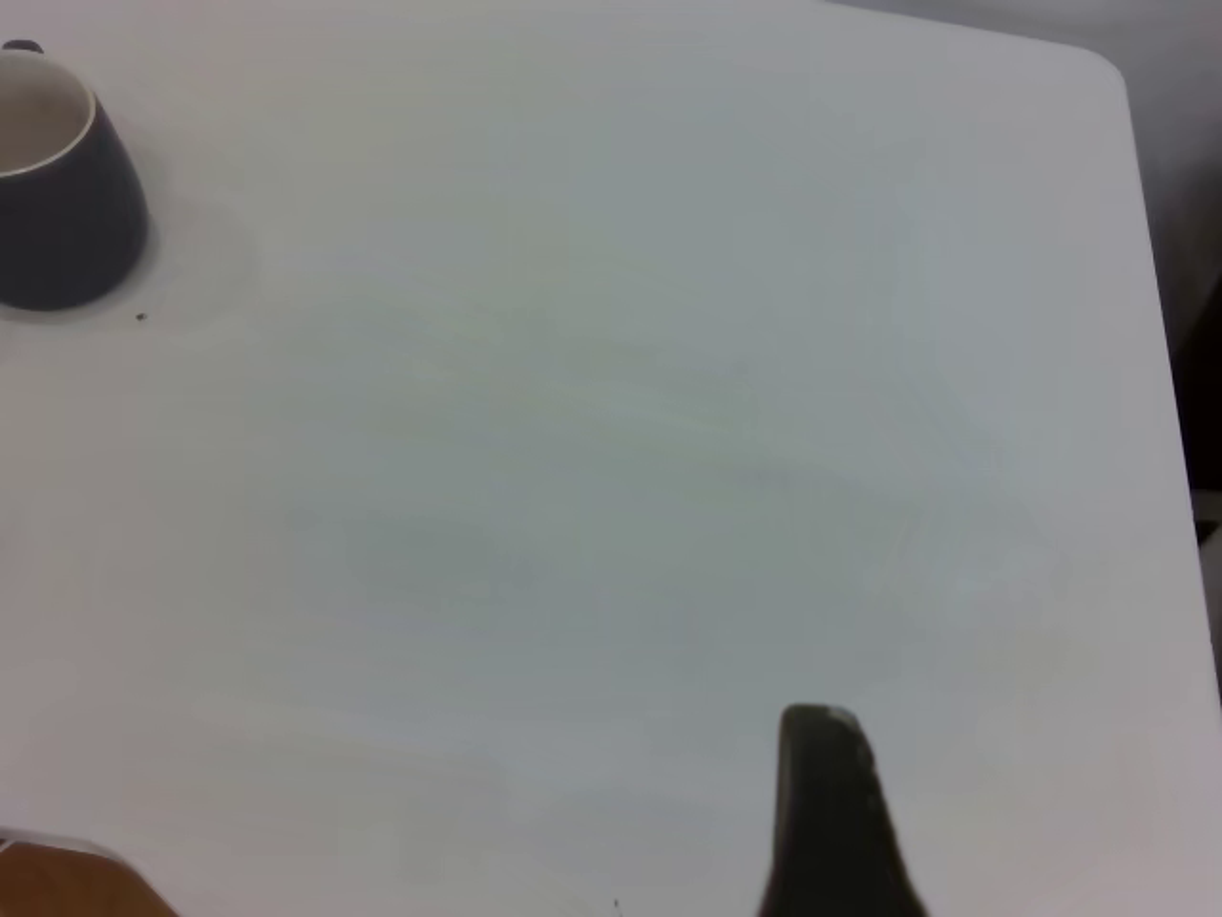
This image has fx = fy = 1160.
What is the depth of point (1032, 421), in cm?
56.9
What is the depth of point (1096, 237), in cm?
63.1
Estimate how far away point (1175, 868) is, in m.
0.47
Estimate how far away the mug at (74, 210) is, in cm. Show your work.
Real size ~ 10.2 cm
Edges: (74, 75), (74, 304)
Apparent size = 304 - 75 = 229 px
Distance from the camera = focal length * real size / apparent size = 1160 * 10.2 / 229 = 51.7 cm
